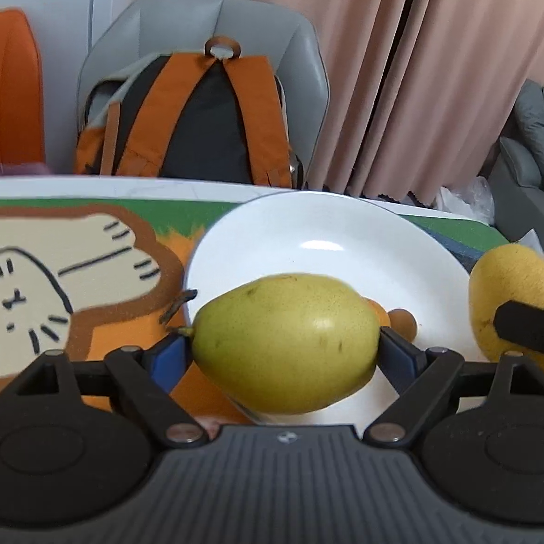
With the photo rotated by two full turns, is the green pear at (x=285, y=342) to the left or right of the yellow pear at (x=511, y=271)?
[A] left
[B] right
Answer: A
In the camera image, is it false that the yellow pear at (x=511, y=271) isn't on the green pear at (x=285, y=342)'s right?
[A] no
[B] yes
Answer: B
